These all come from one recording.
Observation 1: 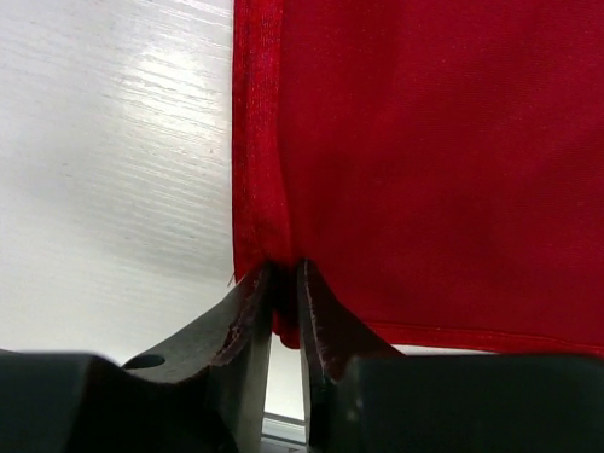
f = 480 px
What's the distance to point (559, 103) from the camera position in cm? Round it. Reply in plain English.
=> It's about 13 centimetres away.
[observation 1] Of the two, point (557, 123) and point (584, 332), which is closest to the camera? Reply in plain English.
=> Closer: point (557, 123)
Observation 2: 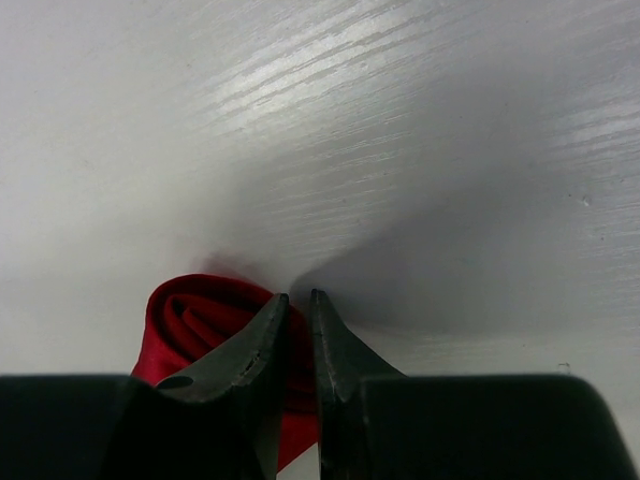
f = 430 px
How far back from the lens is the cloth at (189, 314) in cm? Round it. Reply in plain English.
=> 15 centimetres, roughly.
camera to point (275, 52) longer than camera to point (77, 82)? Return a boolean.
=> False
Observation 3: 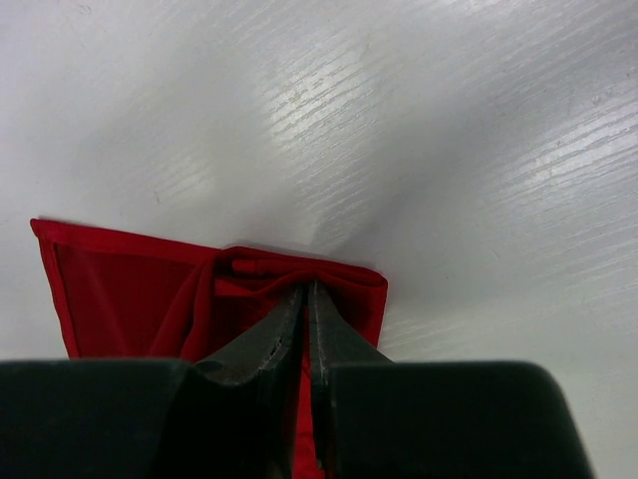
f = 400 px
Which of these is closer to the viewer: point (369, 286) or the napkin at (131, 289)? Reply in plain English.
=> Point (369, 286) sits closer.
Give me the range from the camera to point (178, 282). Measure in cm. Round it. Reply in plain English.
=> Roughly 16 centimetres from the viewpoint.
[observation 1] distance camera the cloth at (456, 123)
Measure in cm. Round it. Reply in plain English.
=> Depth: 13 centimetres.
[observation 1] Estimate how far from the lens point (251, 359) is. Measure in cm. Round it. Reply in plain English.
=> It's about 10 centimetres away.
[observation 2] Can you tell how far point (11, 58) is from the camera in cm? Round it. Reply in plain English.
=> That's 14 centimetres.
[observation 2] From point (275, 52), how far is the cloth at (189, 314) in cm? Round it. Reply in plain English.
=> Around 9 centimetres.
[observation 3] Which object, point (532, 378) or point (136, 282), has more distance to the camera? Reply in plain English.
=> Point (136, 282) lies farther out.
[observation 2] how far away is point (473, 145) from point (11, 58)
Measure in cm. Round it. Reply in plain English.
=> Around 15 centimetres.
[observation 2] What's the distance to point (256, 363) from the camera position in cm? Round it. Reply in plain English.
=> 9 centimetres or so.
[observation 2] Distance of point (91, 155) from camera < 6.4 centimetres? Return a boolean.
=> False
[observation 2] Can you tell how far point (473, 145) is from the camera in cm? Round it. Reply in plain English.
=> I'd estimate 10 centimetres.
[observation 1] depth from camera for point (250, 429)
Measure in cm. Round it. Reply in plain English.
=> Maybe 10 centimetres.
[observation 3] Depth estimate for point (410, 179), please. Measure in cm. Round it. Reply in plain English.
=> About 12 centimetres from the camera.
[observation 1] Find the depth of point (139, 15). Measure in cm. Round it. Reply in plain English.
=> Maybe 12 centimetres.
